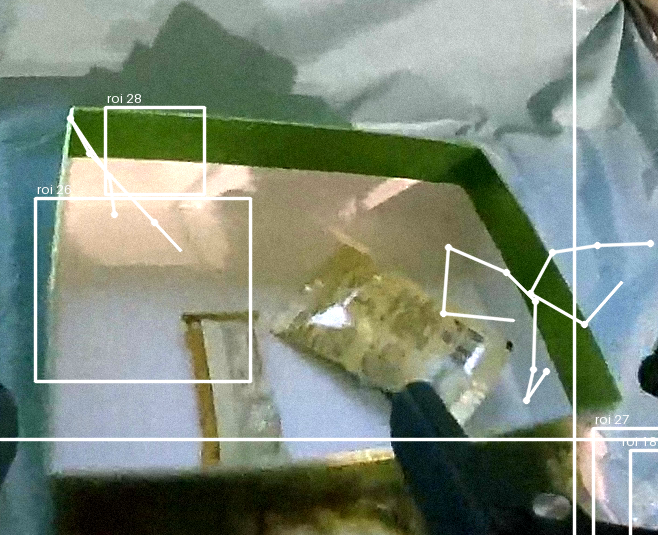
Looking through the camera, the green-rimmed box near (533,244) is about 33 cm away.
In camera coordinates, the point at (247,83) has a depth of 46 cm.
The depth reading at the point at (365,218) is 38 cm.
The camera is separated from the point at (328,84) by 48 cm.
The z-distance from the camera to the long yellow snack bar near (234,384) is 27 cm.
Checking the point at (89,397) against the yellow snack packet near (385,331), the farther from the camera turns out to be the yellow snack packet near (385,331).
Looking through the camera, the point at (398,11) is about 50 cm away.
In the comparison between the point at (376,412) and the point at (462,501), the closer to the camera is the point at (462,501).
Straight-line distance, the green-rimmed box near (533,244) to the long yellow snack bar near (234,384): 19 cm.
